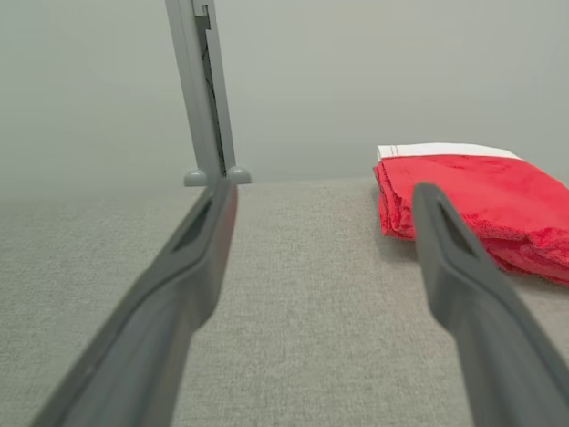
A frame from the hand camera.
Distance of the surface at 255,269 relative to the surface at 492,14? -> About 51.4 cm.
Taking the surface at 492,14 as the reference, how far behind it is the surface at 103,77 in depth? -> About 8.7 cm.
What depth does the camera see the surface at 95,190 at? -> It's about 76.7 cm away.
